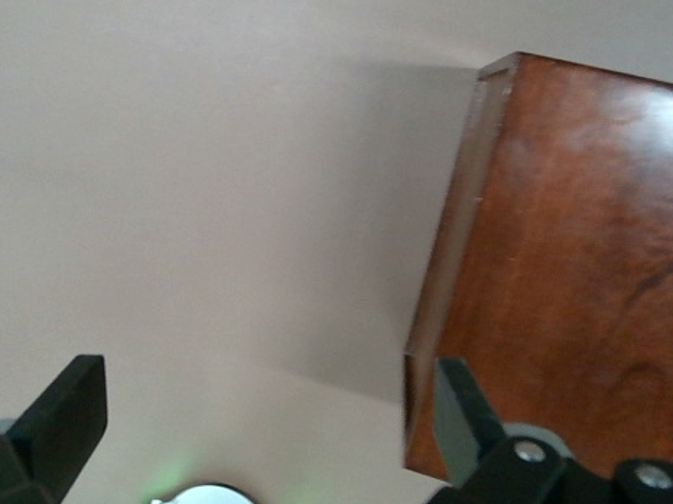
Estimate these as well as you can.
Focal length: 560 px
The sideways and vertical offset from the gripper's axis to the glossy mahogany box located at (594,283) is 22.5 centimeters to the right and 4.0 centimeters down.
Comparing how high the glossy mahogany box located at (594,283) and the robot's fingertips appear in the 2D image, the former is higher.
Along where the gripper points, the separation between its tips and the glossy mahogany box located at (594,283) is 24.7 centimeters.
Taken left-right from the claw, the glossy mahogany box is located 22.5 centimeters to the right.
